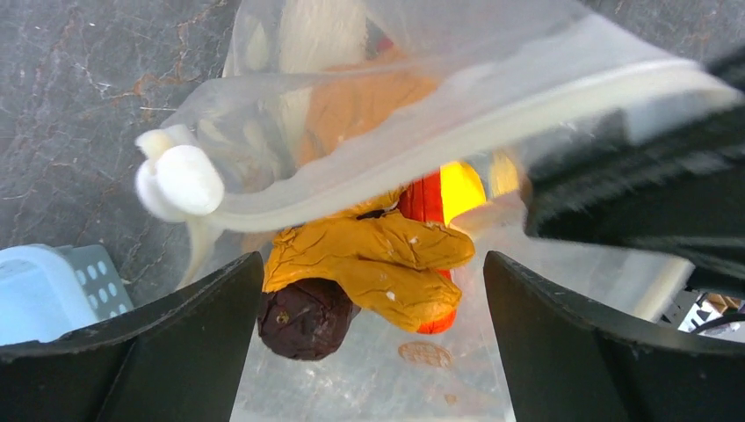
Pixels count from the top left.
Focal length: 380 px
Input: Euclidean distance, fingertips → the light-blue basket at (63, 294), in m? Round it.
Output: about 0.14 m
